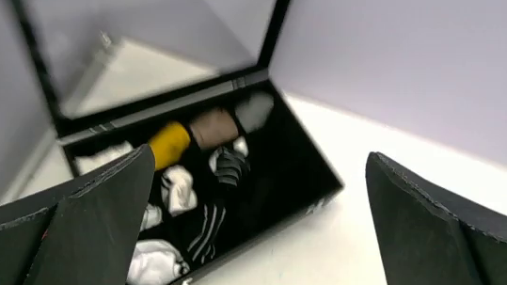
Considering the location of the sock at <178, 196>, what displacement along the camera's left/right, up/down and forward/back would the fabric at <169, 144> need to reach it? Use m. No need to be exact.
right 0.02 m / down 0.07 m / back 0.04 m
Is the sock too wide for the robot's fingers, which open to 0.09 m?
no
